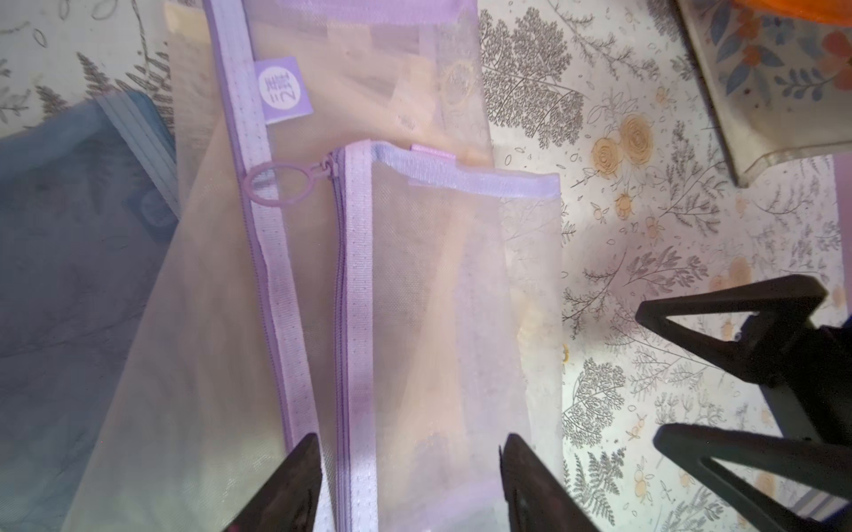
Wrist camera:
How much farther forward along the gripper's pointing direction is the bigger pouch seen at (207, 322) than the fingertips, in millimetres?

49 mm

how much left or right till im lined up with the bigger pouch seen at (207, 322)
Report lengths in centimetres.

9.4 cm to the left

